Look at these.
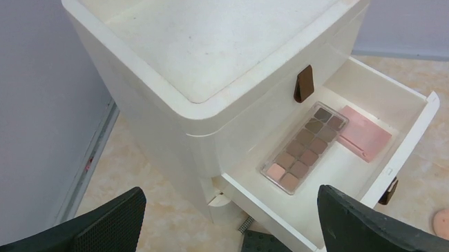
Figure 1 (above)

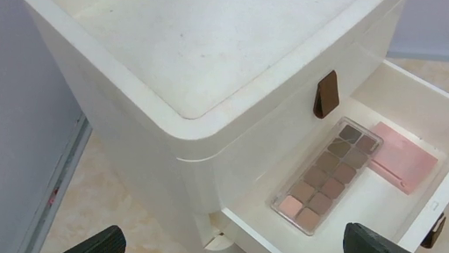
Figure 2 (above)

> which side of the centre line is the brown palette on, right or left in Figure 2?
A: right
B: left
A
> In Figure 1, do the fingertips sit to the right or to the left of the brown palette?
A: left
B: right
A
